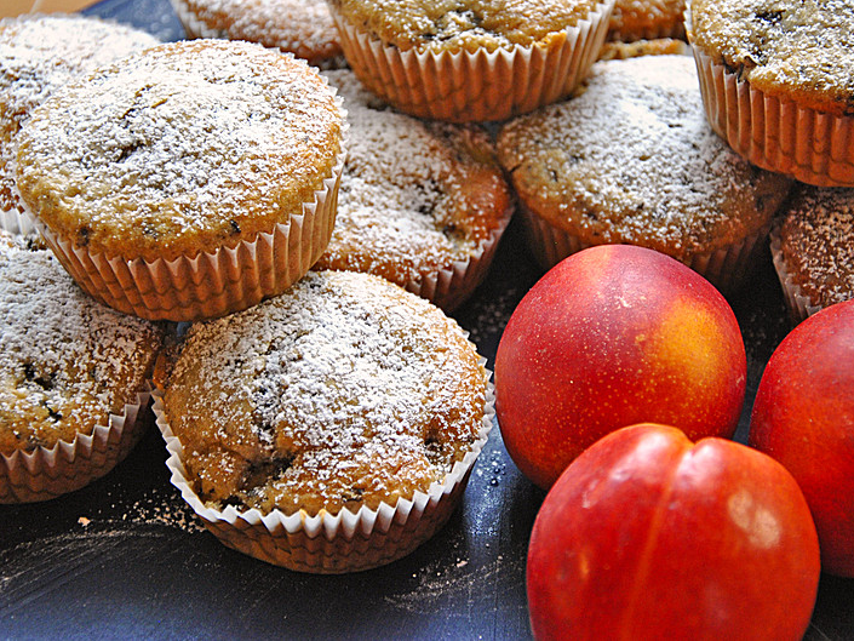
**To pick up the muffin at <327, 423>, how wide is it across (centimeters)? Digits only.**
6.9

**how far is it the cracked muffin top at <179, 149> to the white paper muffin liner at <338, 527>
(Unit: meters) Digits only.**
0.087

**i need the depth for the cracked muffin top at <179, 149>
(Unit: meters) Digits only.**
0.299

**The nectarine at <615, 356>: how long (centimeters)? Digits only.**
5.2

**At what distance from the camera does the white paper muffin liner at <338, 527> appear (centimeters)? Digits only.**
28.5

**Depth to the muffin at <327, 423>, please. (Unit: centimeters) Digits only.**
29.3

